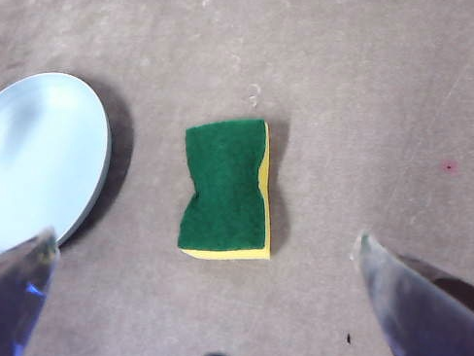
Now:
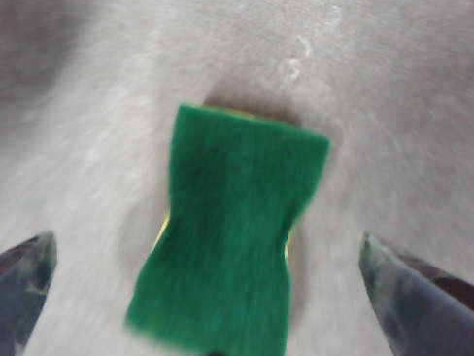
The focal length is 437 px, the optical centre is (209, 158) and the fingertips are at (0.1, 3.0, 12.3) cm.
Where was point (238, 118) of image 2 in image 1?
[213, 123]
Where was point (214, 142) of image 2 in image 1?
[203, 139]
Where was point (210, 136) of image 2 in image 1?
[201, 137]
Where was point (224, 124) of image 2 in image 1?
[206, 129]
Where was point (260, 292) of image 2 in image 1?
[243, 206]
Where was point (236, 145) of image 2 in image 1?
[214, 136]
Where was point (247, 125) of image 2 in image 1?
[218, 125]
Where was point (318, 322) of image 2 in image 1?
[299, 231]
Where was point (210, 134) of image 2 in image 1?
[201, 136]
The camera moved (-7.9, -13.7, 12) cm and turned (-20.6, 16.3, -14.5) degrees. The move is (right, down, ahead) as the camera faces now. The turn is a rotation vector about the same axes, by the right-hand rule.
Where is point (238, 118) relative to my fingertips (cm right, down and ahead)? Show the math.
In image 1: (213, 123)
Lens distortion: small
Without the rotation = (213, 123) rotated by (20.6, -16.3, 14.5) degrees = (111, -66)
Parallax in y = -66 - 118 = -184 px
Pixels from centre = -66 - 158 = -224 px
Depth = (focal length * move down - pixels from centre * move ahead) / parallax = (437 * (-13.7) - (-224) * 12) / (-184) = (-5986.9 - (-2688)) / (-184) = -3298.9 / (-184) = 17.9 cm
Right of the camera = (x - centre x) * depth / focal length = (238 - 209) * 17.9 / 437 = 1.2 cm
Down from the camera = (y - centre y) * depth / focal length = (118 - 158) * 17.9 / 437 = -1.6 cm
From the fingertips = (right, down, depth) - fingertips = (1.2, -1.6, 17.9) - (0.1, 3.0, 12.3) = (1.1, -4.6, 5.6) cm
Between the fingers? no
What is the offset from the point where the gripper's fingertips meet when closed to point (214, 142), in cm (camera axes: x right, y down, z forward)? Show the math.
In image 1: (203, 139)
Lens distortion: small
Without the rotation = (203, 139) rotated by (20.6, -16.3, 14.5) degrees = (96, -51)
Parallax in y = -51 - 142 = -193 px
Pixels from centre = -51 - 158 = -209 px
Depth = (focal length * move down - pixels from centre * move ahead) / parallax = (437 * (-13.7) - (-209) * 12) / (-193) = (-5986.9 - (-2508)) / (-193) = -3478.9 / (-193) = 18.0 cm
Right of the camera = (x - centre x) * depth / focal length = (214 - 209) * 18.0 / 437 = 0.2 cm
Down from the camera = (y - centre y) * depth / focal length = (142 - 158) * 18.0 / 437 = -0.7 cm
From the fingertips = (right, down, depth) - fingertips = (0.2, -0.7, 18.0) - (0.1, 3.0, 12.3) = (0.1, -3.7, 5.7) cm
Between the fingers? no
